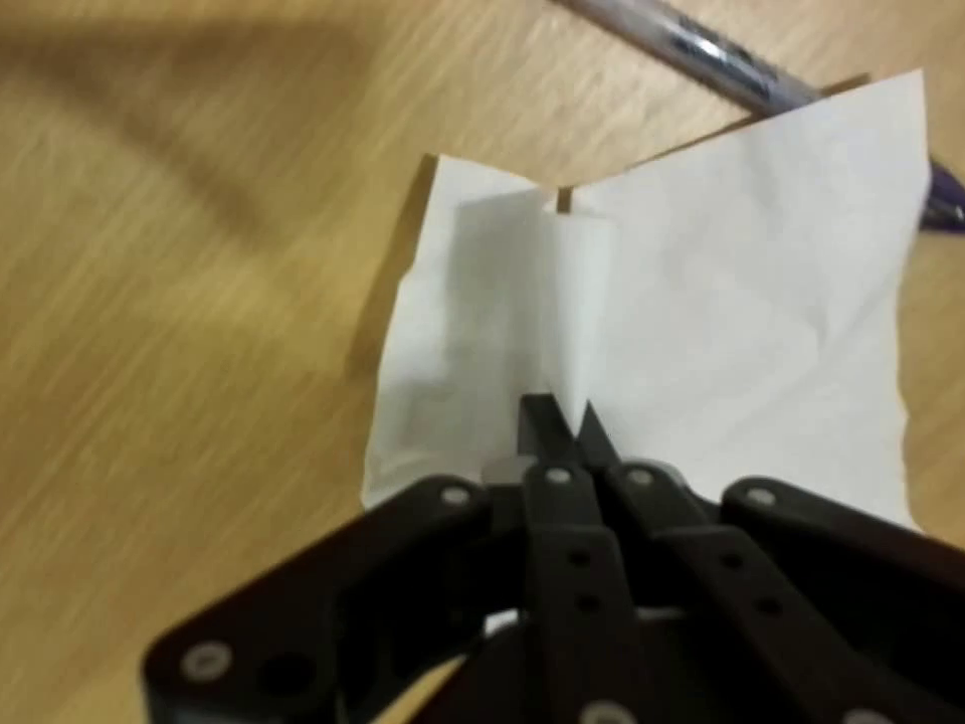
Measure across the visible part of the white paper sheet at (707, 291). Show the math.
Real size ≈ 12.7 cm
Opposite edges: (403, 280), (896, 298)
Size in the image = √((896 - 403)² + (298 - 280)²) = 493 px
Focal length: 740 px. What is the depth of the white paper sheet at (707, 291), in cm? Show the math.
Depth = focal length · real size / size in the image = 740 · 12.7 / 493 = 19.1 cm
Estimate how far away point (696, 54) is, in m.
0.167
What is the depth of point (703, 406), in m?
0.190
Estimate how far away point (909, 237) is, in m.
0.184
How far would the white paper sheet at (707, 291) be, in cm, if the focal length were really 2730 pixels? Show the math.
Depth = focal length · real size / size in the image = 2730 · 12.7 / 493 = 70.3 cm
